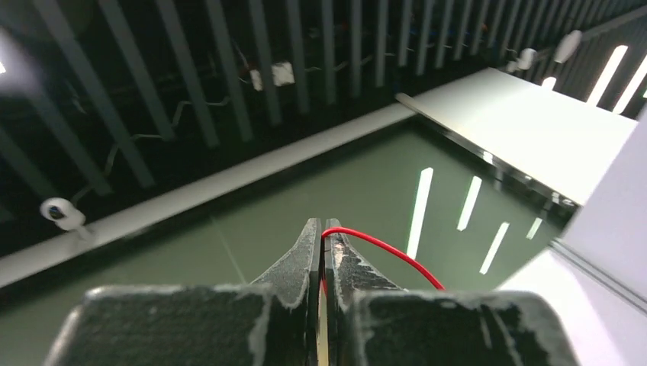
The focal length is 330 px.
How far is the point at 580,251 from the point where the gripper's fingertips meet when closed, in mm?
1070

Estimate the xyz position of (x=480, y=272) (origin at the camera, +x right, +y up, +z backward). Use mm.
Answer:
(555, -324, -1201)

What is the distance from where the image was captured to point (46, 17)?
940 millimetres

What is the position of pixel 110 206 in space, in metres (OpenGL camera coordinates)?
(-0.870, -0.088, -1.300)

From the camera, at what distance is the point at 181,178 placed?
4.651ft

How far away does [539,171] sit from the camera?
4.557 feet

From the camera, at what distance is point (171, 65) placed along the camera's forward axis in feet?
3.92

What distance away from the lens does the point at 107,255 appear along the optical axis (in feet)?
4.11

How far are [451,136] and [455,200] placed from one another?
38.9 cm

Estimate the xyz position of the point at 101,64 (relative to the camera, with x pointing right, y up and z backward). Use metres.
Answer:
(-0.745, 0.393, -1.070)

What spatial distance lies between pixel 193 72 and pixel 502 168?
1.37m

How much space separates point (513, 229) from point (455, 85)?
104.0cm

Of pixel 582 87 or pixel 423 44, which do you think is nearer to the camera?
pixel 423 44

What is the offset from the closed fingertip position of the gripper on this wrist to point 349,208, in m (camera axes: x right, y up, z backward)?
(0.092, -0.089, -1.306)

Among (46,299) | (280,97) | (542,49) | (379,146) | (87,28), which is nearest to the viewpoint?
(87,28)

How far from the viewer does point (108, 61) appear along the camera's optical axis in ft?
3.53

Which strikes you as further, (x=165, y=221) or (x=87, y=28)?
(x=165, y=221)

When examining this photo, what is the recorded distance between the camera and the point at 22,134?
1047 millimetres

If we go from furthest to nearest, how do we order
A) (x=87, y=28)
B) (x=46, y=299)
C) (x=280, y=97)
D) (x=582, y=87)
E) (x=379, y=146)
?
(x=582, y=87) > (x=379, y=146) > (x=280, y=97) > (x=46, y=299) > (x=87, y=28)

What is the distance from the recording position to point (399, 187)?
1.54 metres

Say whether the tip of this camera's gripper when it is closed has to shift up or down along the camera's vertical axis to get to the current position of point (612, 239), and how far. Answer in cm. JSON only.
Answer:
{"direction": "down", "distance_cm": 12.3}

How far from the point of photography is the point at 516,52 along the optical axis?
224.4 centimetres

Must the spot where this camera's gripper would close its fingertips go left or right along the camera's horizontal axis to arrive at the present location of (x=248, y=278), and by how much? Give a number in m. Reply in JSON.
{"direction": "left", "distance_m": 0.293}

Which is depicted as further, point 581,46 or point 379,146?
point 581,46

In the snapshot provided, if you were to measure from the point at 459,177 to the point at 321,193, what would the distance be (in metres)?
0.67

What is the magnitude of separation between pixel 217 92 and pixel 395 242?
37.25 inches

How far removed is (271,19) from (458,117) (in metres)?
1.06
